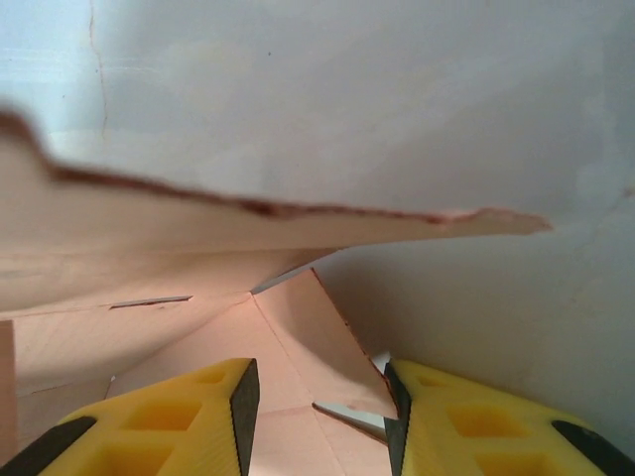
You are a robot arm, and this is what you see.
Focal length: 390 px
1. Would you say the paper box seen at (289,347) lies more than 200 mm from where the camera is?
No
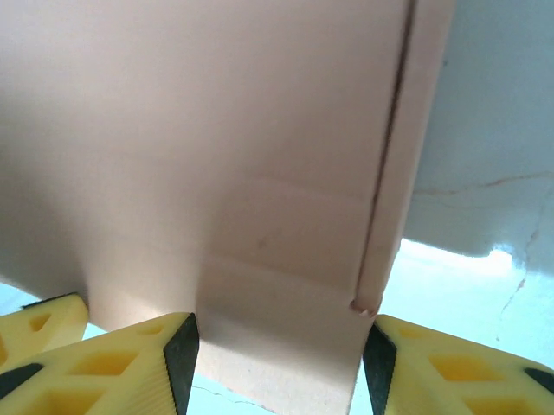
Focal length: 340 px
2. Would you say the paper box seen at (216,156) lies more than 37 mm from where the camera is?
Yes
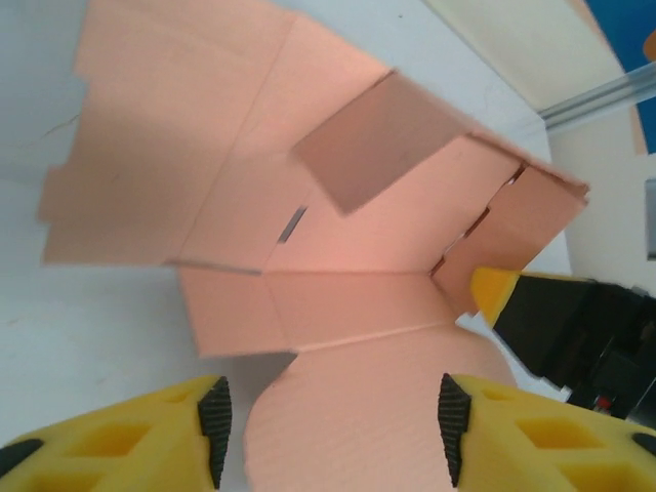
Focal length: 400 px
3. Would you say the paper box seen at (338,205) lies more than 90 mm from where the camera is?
Yes
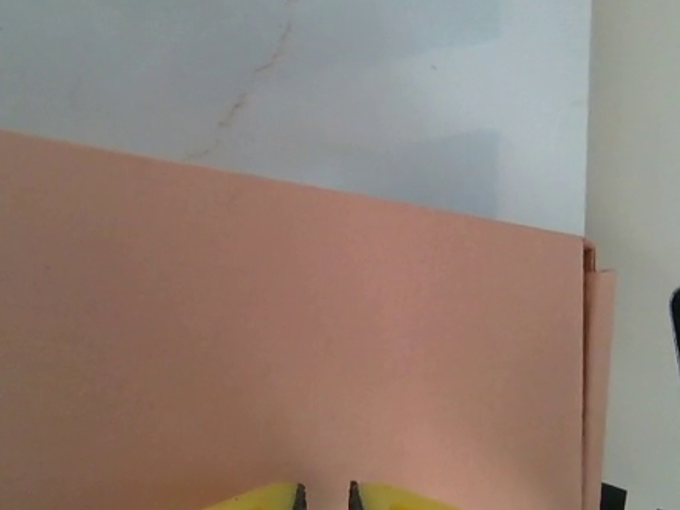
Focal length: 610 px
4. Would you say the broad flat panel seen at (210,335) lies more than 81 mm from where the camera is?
Yes
